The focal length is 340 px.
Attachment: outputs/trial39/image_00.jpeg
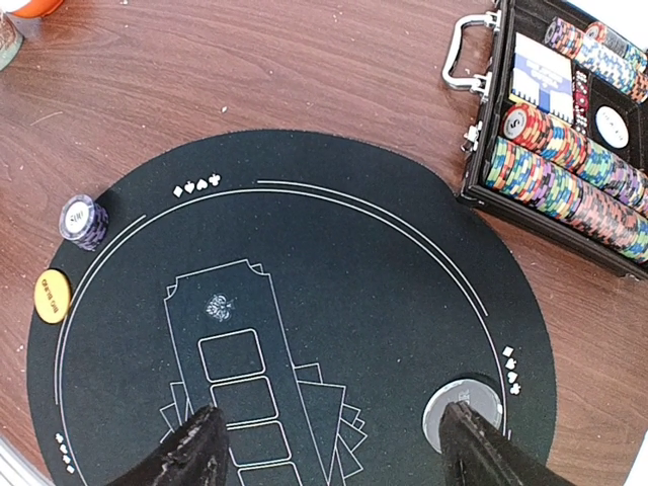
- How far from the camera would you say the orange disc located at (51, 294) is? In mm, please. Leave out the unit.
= 238
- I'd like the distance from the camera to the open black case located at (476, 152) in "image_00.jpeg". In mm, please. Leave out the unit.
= 231
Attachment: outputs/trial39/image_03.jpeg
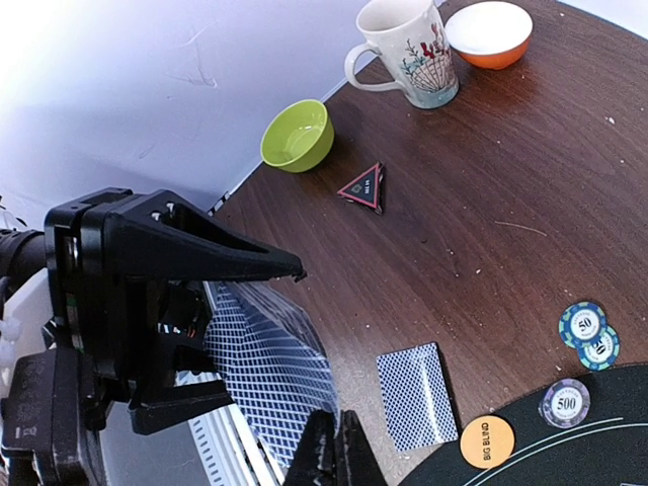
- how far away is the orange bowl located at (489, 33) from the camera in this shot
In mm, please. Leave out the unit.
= 375
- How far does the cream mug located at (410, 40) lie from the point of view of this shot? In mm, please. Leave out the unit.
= 312
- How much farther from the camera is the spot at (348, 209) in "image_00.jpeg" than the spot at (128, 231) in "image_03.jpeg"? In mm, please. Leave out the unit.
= 151
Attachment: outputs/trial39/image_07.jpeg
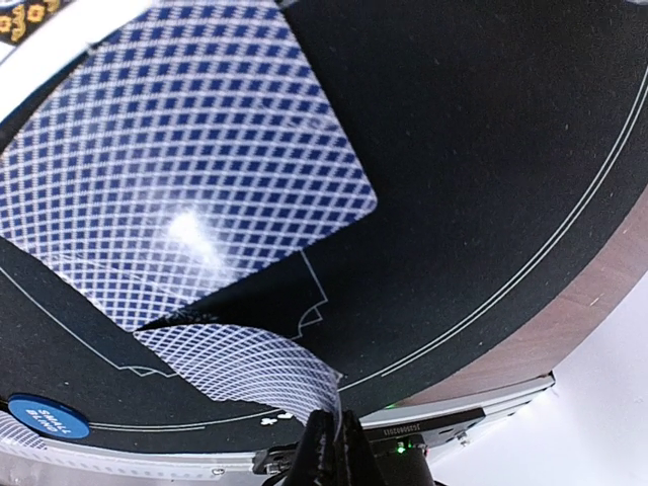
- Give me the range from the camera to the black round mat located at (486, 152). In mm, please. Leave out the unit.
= 84
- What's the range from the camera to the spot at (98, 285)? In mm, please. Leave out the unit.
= 81
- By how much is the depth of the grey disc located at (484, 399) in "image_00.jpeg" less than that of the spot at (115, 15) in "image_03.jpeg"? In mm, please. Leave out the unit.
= 125
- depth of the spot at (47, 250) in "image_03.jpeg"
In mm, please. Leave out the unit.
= 97
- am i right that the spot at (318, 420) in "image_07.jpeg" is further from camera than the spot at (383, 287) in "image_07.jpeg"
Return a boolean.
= false
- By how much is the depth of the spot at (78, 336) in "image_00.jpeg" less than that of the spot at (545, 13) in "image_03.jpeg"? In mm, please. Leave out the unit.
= 132
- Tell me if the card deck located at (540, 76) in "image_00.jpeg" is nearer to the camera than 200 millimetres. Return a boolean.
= false
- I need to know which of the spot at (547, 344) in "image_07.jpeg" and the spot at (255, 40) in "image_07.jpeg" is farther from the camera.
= spot at (547, 344) in "image_07.jpeg"
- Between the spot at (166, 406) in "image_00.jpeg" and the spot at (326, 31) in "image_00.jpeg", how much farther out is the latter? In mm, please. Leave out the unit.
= 62
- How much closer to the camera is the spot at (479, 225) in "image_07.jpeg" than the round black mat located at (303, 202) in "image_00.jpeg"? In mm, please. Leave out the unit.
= 153
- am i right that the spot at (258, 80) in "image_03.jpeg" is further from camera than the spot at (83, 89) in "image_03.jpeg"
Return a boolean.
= true
